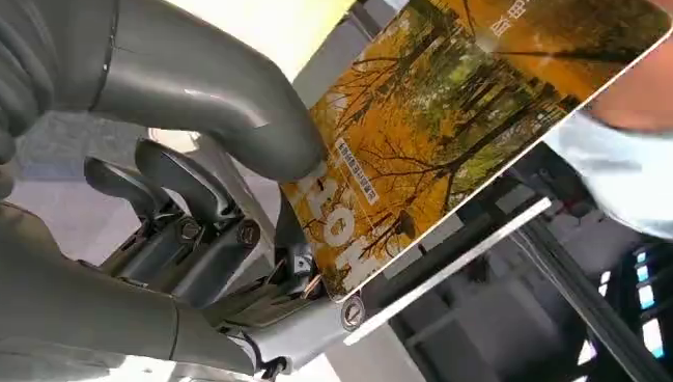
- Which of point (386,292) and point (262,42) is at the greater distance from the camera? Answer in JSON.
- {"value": "point (386,292)"}
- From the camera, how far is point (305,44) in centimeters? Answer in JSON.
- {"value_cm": 57.7}
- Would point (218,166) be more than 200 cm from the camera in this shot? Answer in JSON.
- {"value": false}
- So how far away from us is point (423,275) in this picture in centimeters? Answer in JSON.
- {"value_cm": 91.7}
